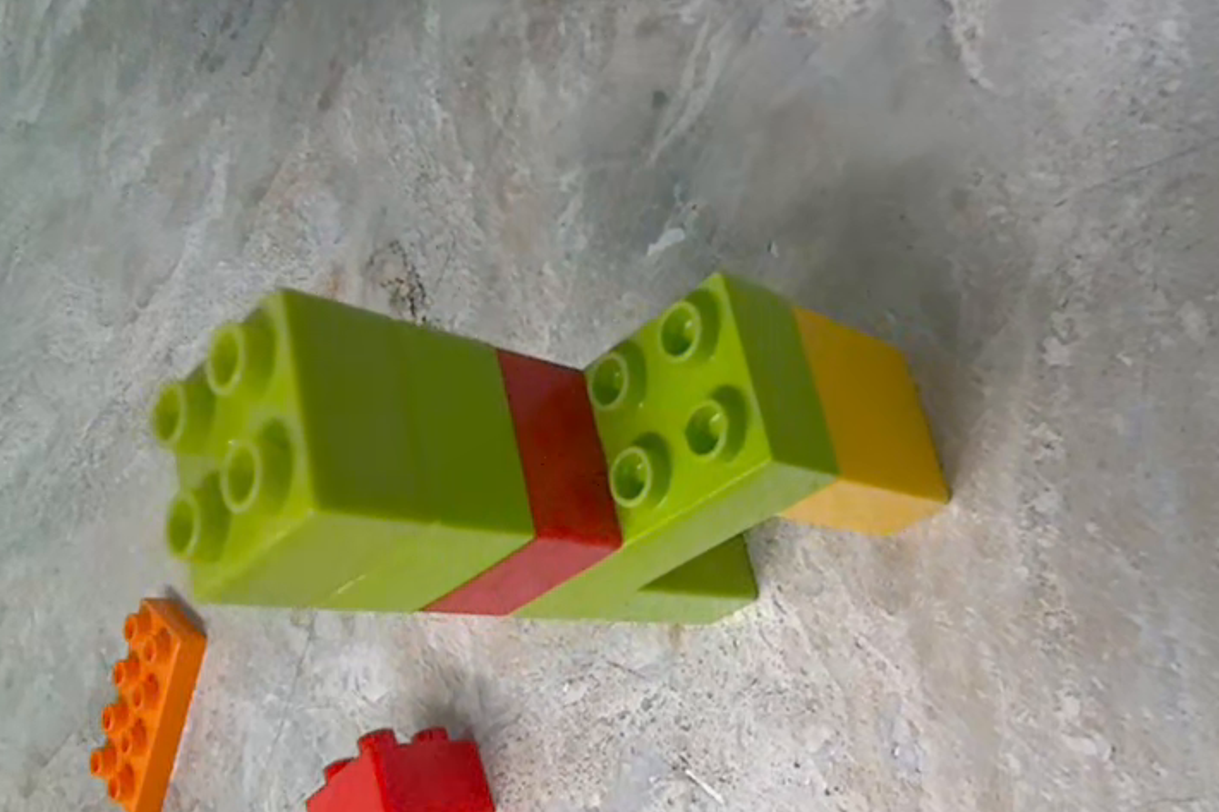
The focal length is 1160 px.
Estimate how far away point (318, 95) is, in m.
0.349
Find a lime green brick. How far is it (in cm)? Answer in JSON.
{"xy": [335, 426], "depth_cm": 15.9}
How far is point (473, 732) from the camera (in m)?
0.292
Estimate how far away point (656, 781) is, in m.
0.254
